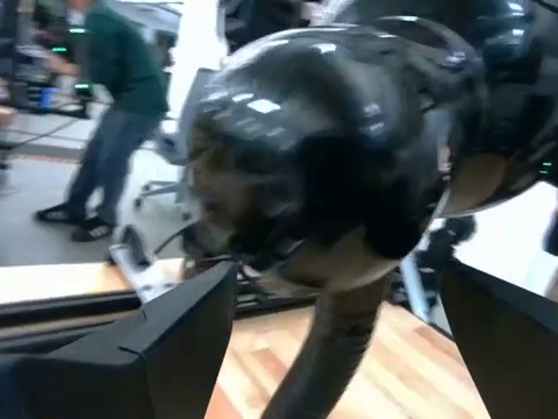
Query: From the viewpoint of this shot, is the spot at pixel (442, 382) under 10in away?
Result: no
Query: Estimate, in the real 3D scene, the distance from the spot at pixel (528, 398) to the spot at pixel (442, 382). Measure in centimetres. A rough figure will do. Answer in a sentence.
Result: From the spot at pixel (528, 398) to the spot at pixel (442, 382) it is 50cm.
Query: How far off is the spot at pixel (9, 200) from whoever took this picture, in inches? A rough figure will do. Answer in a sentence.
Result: Along the camera's viewing axis, the spot at pixel (9, 200) is 97in out.
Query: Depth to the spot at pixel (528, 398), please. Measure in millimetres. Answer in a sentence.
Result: The spot at pixel (528, 398) has a depth from the camera of 68mm.
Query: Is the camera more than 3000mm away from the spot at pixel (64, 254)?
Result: no
